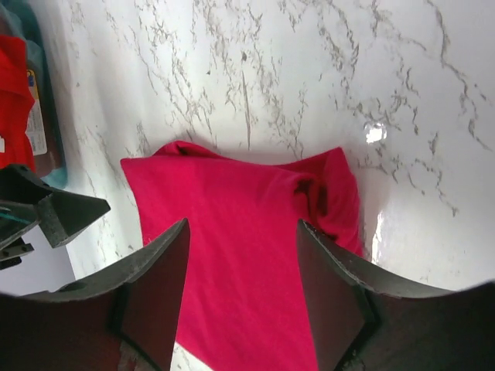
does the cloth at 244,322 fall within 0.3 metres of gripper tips yes
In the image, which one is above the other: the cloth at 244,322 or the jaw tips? the jaw tips
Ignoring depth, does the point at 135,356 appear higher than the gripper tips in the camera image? no
